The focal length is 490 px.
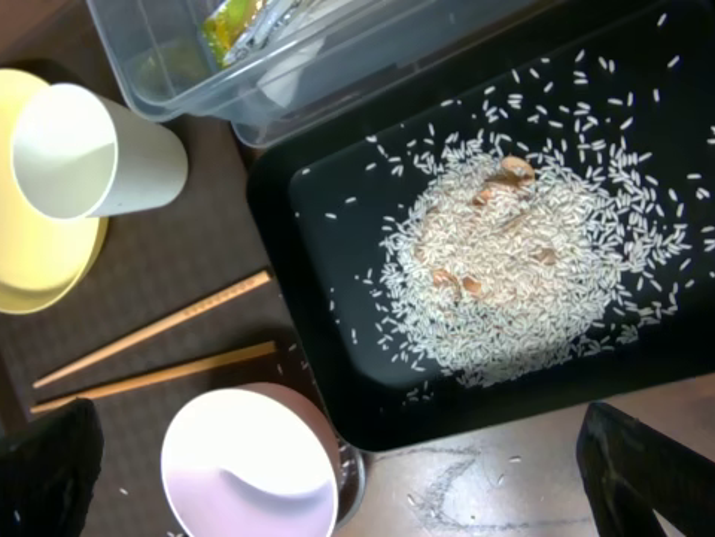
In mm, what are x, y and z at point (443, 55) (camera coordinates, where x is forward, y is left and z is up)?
(281, -49, 123)

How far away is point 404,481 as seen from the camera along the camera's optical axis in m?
0.320

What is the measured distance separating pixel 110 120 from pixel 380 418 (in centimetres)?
23.4

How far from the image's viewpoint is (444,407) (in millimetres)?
297

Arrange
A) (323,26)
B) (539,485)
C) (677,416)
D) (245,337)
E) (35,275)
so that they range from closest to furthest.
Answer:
(323,26), (677,416), (539,485), (245,337), (35,275)

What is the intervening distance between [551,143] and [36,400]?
438mm

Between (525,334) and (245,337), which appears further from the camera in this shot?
(245,337)

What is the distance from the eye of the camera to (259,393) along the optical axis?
28.6cm

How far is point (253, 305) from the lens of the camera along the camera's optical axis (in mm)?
331

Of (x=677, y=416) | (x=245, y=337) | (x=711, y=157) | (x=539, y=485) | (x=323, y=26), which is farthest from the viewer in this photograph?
(x=245, y=337)

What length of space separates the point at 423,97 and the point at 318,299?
138 millimetres

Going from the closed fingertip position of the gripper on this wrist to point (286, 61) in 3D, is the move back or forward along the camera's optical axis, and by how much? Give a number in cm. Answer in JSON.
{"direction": "forward", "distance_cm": 12.2}

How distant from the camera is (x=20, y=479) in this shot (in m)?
0.070

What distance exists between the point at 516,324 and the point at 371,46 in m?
0.174

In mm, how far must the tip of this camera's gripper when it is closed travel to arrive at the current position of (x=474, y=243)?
211

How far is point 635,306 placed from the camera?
0.884 ft

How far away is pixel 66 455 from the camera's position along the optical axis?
0.270 ft

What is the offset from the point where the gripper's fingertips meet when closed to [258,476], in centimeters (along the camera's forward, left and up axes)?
(24.6, 6.6, -11.3)

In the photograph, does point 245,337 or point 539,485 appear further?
point 245,337

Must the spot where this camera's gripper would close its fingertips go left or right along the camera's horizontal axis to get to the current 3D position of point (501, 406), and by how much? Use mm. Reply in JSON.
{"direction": "right", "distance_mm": 86}

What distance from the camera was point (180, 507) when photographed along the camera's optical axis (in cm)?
30.9

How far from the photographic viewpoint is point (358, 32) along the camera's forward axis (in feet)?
0.708

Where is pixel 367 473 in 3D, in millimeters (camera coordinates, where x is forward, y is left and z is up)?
(326, -6, -138)

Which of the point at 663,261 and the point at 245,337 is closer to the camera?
the point at 663,261

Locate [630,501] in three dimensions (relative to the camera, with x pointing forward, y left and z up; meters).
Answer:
(0.085, -0.047, -0.040)

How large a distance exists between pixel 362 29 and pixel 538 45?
10.5cm

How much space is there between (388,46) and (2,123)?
1.042 feet
